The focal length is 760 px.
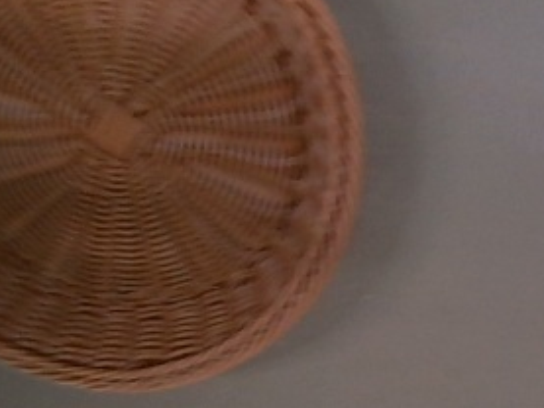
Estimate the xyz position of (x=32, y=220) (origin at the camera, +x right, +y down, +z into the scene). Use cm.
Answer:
(-14.4, 1.0, 49.3)

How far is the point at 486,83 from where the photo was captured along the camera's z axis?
17.03 inches

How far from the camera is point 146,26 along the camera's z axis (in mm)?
445

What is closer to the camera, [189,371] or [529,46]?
[529,46]

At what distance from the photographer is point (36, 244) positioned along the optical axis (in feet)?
1.632

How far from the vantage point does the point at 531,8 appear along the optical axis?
41.8 centimetres

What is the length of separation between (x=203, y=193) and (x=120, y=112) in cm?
6.6

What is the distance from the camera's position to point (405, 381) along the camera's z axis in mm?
490

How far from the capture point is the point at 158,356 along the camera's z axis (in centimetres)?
46.3

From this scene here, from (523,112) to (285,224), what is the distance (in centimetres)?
15.6

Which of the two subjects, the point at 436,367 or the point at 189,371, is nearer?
the point at 189,371

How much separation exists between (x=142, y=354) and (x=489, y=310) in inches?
8.40

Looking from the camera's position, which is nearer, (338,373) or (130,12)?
(130,12)

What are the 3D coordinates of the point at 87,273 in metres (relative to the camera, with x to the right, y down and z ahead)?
(-0.112, 0.043, 0.496)

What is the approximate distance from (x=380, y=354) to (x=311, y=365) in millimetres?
46

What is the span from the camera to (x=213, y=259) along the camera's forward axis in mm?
477

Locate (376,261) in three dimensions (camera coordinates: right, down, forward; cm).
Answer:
(6.5, 3.6, 47.2)

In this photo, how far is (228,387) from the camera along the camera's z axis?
0.513 meters

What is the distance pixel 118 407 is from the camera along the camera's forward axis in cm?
53.1

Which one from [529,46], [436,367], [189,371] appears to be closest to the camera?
[529,46]

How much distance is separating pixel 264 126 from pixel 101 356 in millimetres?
167

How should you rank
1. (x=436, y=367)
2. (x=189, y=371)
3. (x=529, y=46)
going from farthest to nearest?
(x=436, y=367) → (x=189, y=371) → (x=529, y=46)

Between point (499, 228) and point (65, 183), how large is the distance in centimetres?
26.4
